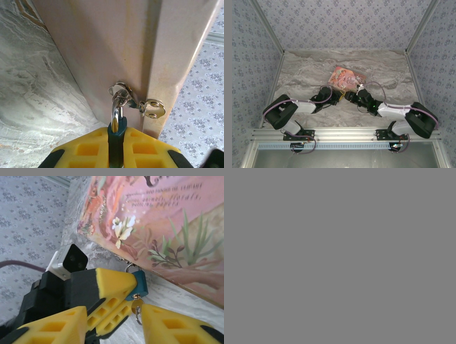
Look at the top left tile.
[request] Under 66 mm from my fingertips to the hasp at pixel (x=123, y=91)? Format: JSON
[reply] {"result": true}
